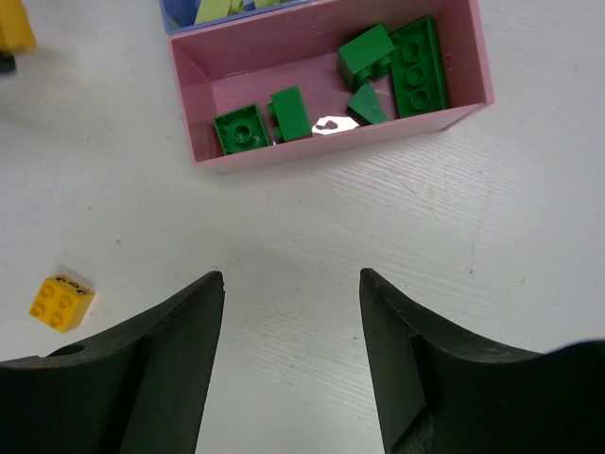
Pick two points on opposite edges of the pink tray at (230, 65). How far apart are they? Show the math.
Physical size ≈ 16.7 cm
Opposite edges: (182, 105), (484, 44)
Apparent size = √((484 − 182)² + (105 − 44)²) = 308 px
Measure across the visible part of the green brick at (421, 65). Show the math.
Physical size ≈ 3.2 cm
Opposite edges: (391, 71), (441, 62)
Apparent size = √((441 − 391)² + (71 − 62)²) = 51 px
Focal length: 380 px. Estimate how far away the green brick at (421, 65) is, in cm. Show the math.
Depth = focal length × physical size / apparent size = 380 × 3.2 / 51 = 23.8 cm
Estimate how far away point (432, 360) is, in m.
0.065
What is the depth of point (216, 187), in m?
0.284
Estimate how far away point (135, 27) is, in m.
0.279
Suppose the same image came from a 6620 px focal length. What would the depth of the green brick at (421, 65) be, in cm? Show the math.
Depth = focal length × physical size / apparent size = 6620 × 3.2 / 51 = 415.4 cm
